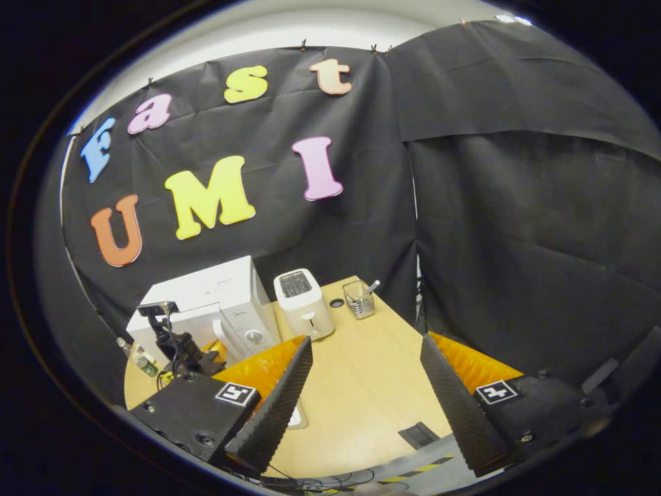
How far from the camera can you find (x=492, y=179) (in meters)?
0.533

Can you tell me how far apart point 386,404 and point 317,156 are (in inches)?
37.73

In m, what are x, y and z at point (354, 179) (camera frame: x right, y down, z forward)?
(0.099, -0.334, 0.894)

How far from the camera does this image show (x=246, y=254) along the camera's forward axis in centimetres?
85.7

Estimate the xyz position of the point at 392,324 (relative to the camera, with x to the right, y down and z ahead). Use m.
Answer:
(0.185, 0.263, 0.607)

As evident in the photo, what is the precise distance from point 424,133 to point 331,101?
43.2cm

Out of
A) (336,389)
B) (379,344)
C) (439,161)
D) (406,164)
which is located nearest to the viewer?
(336,389)

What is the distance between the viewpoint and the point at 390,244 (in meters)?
1.014

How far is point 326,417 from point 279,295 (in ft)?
1.315

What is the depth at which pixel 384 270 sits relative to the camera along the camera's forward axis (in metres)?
1.053

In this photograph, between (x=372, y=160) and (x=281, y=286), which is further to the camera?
(x=372, y=160)

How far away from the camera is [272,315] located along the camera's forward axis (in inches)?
26.98

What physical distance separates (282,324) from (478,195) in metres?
0.851

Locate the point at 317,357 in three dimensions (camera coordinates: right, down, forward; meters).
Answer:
(-0.044, 0.344, 0.541)

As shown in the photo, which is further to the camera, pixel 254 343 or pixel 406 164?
pixel 406 164

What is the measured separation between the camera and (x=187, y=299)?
0.505 m

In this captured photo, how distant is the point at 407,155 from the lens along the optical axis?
87.9 centimetres

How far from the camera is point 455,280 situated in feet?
2.813

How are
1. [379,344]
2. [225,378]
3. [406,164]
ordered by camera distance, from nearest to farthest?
[225,378]
[379,344]
[406,164]

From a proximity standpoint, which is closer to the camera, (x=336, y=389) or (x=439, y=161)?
(x=336, y=389)

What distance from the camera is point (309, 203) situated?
0.876 meters

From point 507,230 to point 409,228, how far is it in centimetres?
50.8

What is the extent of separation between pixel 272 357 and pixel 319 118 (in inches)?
38.02
